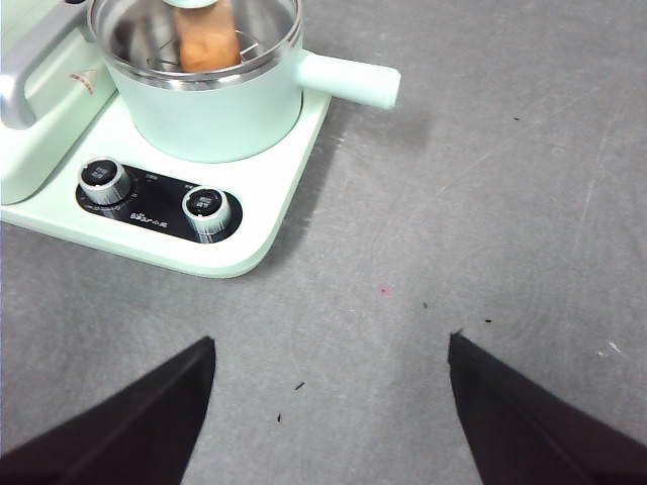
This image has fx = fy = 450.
**Hey, can you tell whether the gripper is left or right of the chrome handle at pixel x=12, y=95 in this picture? Answer in JSON.**
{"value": "right"}

**From the viewpoint of the camera, is the chrome handle to the right or left of the small mint-green steamer? Answer in JSON.**
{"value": "left"}

